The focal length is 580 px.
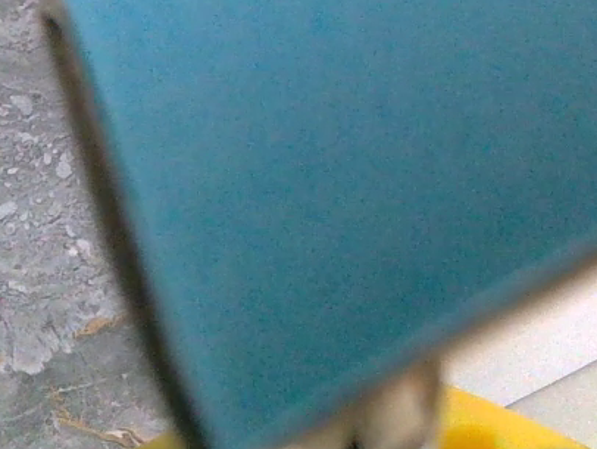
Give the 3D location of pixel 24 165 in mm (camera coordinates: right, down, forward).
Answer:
(-62, -13, 135)

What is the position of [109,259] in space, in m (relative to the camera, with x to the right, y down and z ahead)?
(-0.043, 0.008, 0.136)

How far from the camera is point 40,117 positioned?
0.134 m

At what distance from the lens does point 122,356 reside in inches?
5.39

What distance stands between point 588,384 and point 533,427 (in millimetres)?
82

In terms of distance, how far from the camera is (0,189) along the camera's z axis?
0.135 metres

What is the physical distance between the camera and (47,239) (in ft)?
0.445

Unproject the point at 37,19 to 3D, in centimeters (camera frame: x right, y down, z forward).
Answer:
(-5.9, -4.7, 13.3)

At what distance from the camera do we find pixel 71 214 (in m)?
0.135

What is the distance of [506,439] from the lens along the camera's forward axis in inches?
2.60

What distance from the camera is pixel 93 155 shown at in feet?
0.440

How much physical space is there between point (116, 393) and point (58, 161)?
0.054 m

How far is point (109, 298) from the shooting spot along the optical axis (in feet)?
0.447

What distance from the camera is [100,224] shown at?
5.33 inches
